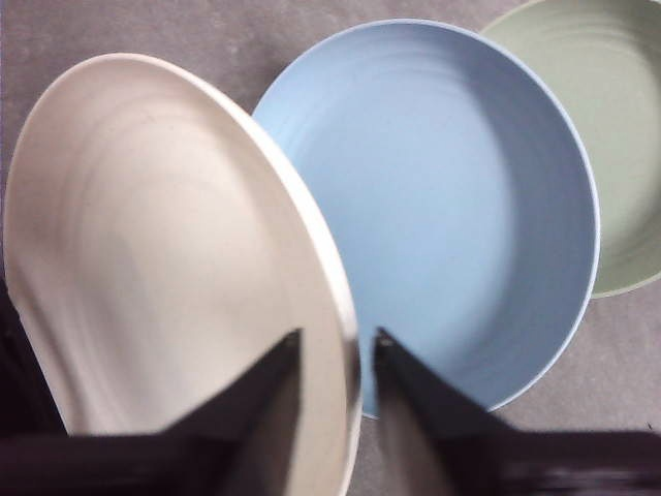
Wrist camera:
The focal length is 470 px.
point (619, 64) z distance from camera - 30.6cm.
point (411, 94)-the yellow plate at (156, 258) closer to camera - The yellow plate at (156, 258).
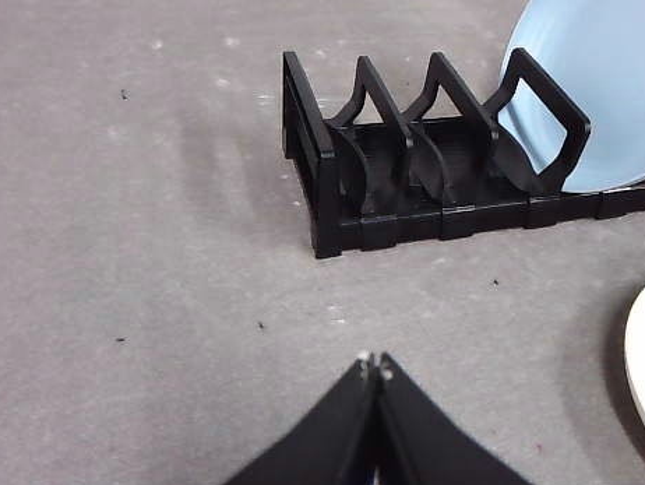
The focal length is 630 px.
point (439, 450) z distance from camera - 8.8cm.
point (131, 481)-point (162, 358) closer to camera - Point (131, 481).
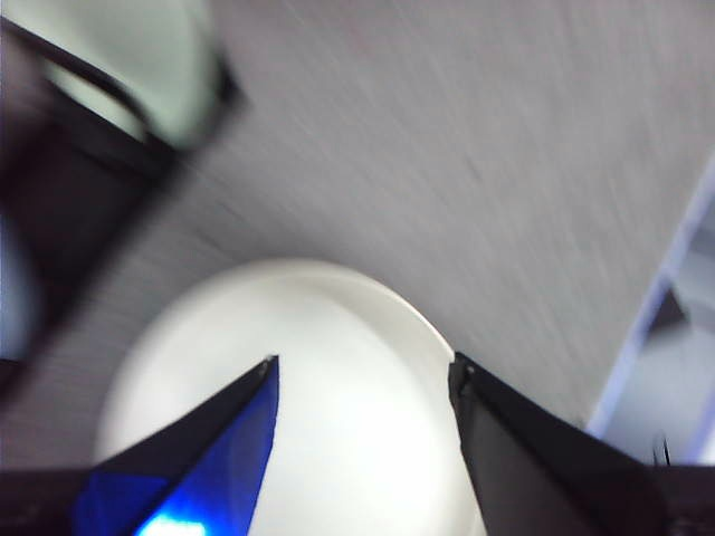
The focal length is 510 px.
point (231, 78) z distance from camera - 39.1cm.
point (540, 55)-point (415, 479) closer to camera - Point (415, 479).
